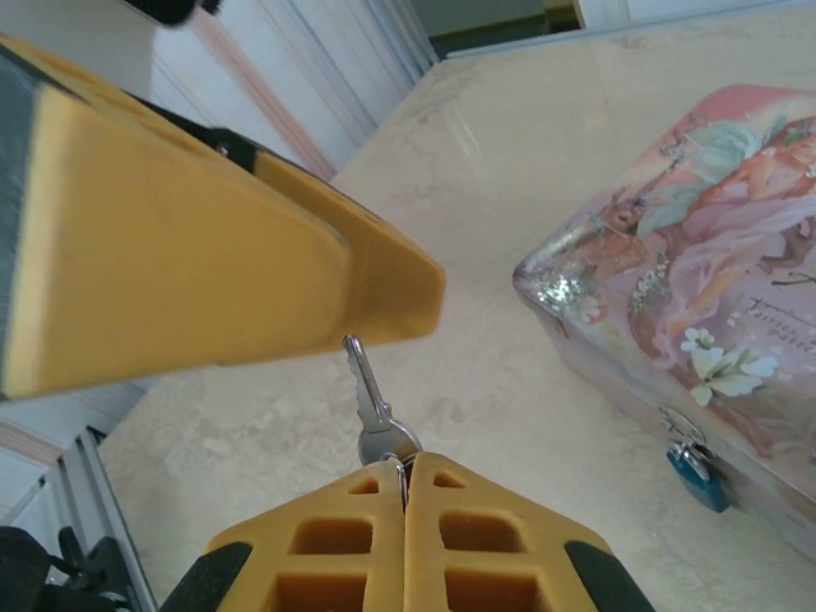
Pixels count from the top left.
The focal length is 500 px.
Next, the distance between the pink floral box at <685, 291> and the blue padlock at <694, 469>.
Approx. 3.1 inches.
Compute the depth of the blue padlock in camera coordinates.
Approx. 8.6 inches.
